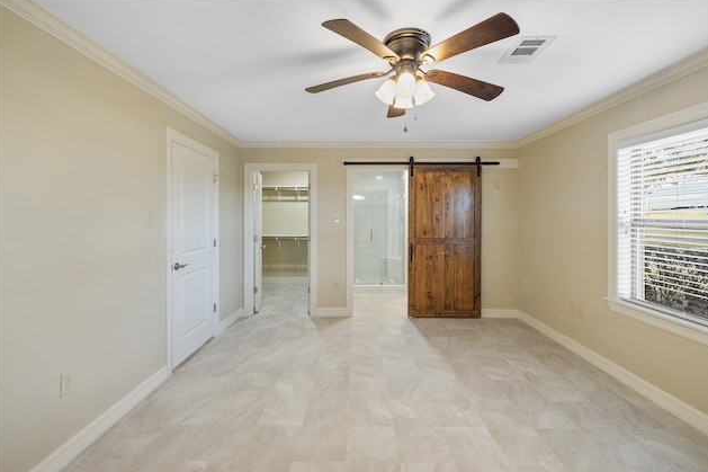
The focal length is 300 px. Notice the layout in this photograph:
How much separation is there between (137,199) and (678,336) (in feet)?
13.1

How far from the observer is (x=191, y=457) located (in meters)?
1.69

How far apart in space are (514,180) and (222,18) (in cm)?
391

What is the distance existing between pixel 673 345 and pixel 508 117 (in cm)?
233

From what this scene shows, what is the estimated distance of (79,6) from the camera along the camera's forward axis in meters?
1.49

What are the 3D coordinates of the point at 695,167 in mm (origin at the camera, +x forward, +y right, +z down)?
(2020, 2339, -470)

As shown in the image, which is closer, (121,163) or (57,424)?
(57,424)

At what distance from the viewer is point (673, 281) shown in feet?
7.18

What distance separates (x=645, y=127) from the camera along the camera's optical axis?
2.28 m

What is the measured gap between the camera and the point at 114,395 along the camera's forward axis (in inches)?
79.6

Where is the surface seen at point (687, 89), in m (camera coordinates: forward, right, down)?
(2.00, 2.27, -1.00)

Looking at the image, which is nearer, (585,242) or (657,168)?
(657,168)

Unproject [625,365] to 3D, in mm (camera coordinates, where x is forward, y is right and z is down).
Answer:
(2462, 2259, 1078)

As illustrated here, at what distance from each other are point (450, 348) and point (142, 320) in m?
2.83

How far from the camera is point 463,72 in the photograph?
7.11 ft

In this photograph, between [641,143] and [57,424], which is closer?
[57,424]

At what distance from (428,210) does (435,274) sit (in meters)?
0.90

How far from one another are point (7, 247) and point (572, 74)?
3533 millimetres

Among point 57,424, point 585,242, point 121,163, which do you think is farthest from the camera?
point 585,242

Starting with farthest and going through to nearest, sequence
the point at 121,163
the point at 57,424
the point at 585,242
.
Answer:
the point at 585,242
the point at 121,163
the point at 57,424

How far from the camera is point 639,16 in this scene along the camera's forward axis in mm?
1547

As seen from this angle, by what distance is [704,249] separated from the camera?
1972mm

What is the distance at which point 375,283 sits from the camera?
591cm
